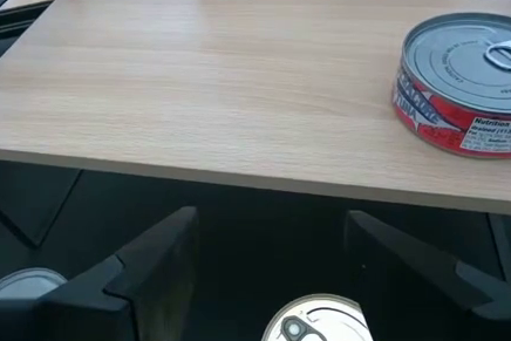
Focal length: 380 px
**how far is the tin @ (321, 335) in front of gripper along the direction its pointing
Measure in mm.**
93 mm.

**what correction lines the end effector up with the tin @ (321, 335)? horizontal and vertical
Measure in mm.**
Right by 43 mm, then down by 138 mm.

